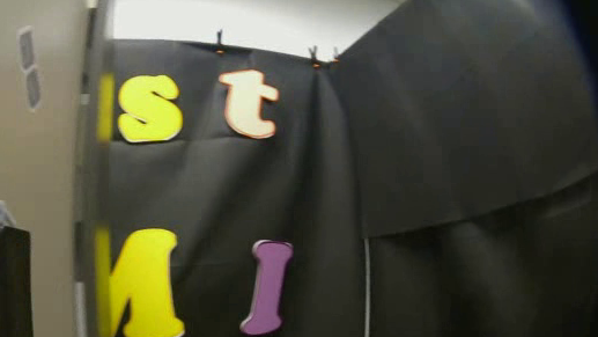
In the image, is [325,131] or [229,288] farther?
[325,131]

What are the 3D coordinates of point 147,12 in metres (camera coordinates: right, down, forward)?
(-0.427, -0.627, 0.986)

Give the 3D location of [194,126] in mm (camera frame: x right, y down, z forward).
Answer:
(-265, -127, 890)

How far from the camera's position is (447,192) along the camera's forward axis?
31.24 inches

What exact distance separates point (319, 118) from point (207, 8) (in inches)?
22.63

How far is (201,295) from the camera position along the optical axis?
2.532 feet

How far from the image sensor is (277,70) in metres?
1.077

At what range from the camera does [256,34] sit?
3.643ft

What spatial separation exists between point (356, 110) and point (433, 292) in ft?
2.054

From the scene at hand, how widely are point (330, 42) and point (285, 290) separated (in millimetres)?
994

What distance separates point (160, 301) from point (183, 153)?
1.380 feet

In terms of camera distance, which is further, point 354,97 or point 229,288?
point 354,97

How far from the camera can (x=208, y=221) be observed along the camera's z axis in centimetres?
82.4

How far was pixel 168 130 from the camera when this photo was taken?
33.48 inches

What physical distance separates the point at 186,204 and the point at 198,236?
0.094 meters

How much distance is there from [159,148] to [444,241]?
0.759 meters

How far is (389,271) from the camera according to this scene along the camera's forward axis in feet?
3.068

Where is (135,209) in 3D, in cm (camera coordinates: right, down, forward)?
(-38.2, 10.4, 75.5)

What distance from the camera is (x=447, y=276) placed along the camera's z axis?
76.3 centimetres

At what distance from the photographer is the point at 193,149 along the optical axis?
2.840 feet
